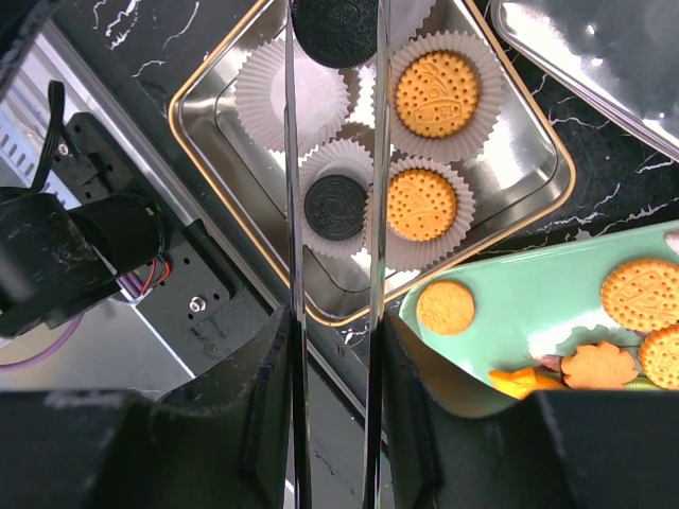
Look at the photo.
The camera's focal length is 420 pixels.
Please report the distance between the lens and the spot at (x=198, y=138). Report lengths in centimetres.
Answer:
28.1 cm
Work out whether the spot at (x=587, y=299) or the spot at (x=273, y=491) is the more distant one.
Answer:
the spot at (x=587, y=299)
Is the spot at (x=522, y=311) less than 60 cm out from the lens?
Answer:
yes
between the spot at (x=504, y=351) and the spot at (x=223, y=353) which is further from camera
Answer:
the spot at (x=223, y=353)
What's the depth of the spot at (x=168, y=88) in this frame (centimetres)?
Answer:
31.6 cm
